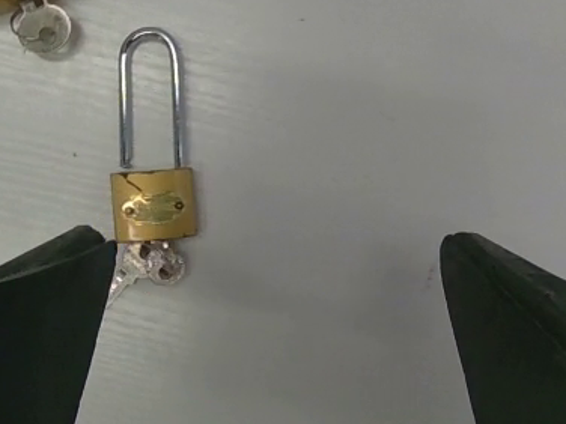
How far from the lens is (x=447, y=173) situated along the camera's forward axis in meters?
0.241

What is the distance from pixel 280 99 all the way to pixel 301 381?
0.112 m

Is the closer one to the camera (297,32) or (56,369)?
(56,369)

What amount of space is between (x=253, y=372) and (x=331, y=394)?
0.033m

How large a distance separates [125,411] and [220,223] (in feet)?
0.268

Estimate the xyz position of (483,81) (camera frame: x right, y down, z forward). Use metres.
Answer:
(0.083, -0.054, 0.240)

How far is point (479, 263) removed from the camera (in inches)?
4.83

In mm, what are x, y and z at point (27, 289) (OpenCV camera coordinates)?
(-44, 13, 103)

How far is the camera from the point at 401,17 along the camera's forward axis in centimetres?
23.4

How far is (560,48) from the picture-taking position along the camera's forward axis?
0.243m

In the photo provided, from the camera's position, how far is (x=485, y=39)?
239mm

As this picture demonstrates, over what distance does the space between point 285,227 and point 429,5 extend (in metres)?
0.108

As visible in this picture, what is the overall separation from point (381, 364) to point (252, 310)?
0.189ft

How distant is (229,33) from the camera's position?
0.226 meters

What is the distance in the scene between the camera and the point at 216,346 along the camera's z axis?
23.6 cm

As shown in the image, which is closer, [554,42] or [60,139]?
[60,139]

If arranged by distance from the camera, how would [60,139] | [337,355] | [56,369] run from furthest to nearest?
[337,355] > [60,139] > [56,369]

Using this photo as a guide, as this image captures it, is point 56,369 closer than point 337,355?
Yes

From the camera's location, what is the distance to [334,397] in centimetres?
24.4

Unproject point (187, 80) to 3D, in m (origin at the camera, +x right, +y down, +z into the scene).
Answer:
(-0.037, -0.051, 0.226)

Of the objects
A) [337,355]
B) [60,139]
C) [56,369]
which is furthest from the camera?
[337,355]

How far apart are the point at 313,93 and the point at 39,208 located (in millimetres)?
114

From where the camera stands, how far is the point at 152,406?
9.28 inches
